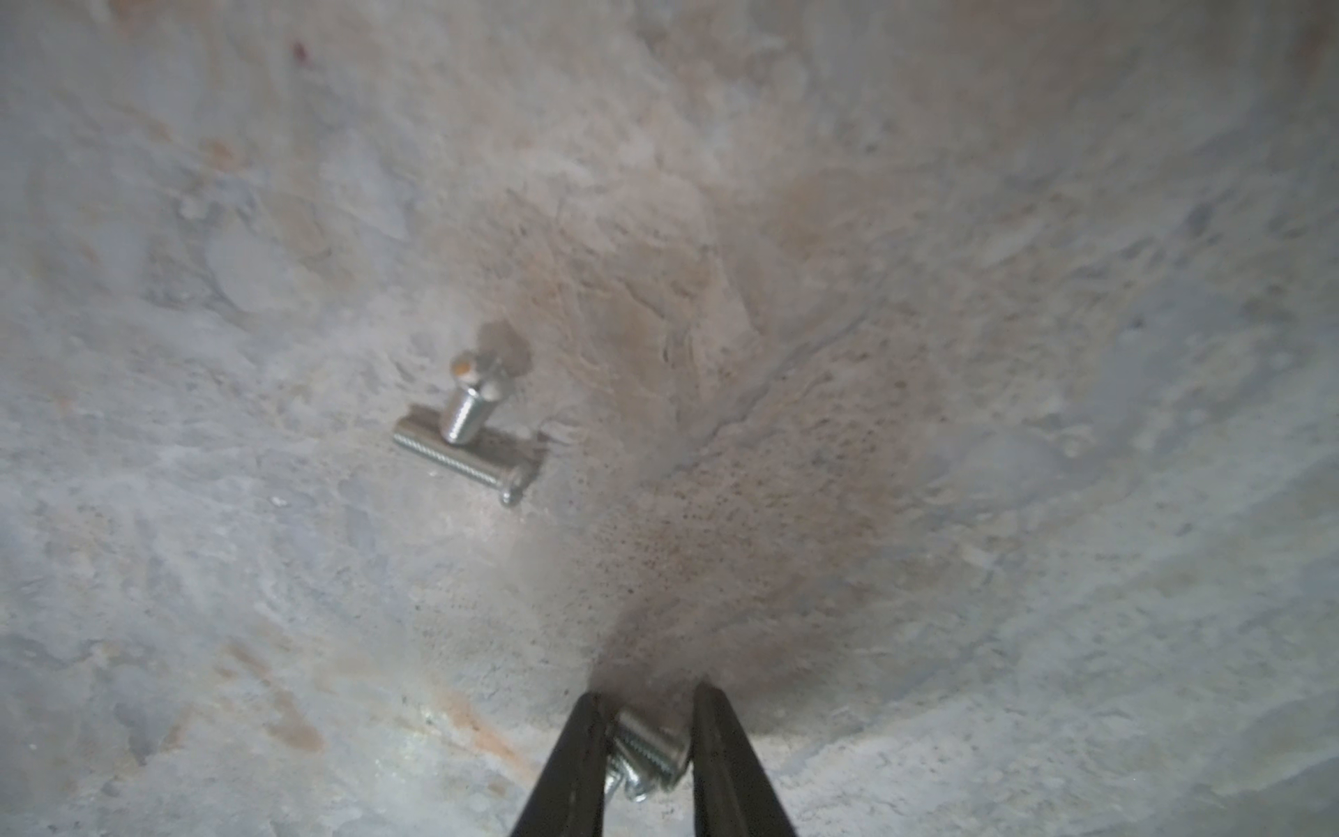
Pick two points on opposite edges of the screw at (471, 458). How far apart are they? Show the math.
True span ≈ 2.4 cm
Endpoints: (401, 418), (523, 487)
Apparent span = √((523 − 401)² + (487 − 418)²) = 140 px
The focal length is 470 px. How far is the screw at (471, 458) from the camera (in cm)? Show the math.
Depth = focal length × true span ÷ apparent span = 470 × 2.4 ÷ 140 = 8.1 cm
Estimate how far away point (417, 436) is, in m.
0.08
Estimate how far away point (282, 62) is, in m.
0.06
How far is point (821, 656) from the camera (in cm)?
9.0
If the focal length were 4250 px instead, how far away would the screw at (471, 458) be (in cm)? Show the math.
Depth = focal length × true span ÷ apparent span = 4250 × 2.4 ÷ 140 = 72.9 cm
